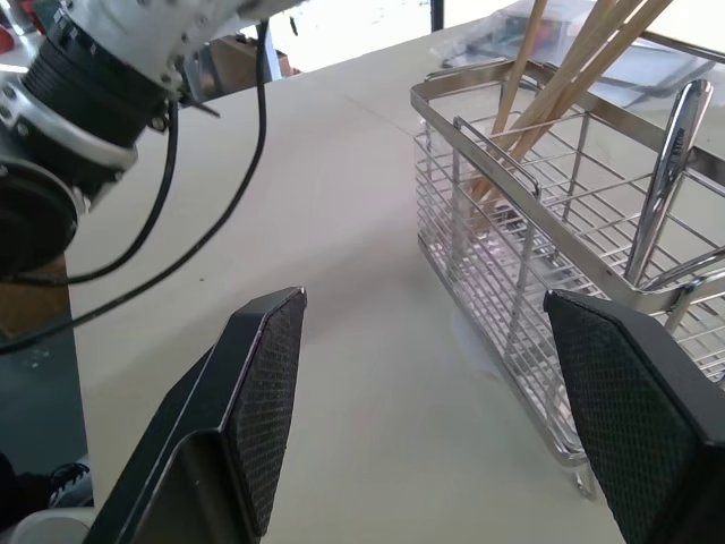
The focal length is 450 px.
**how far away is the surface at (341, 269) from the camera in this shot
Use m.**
0.378 meters.

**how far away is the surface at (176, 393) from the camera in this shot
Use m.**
0.063 meters.

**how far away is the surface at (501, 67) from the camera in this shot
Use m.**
0.303 meters.

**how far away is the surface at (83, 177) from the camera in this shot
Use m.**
0.240 meters.

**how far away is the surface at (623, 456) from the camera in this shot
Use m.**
0.070 meters.

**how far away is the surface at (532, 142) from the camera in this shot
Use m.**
0.264 meters.

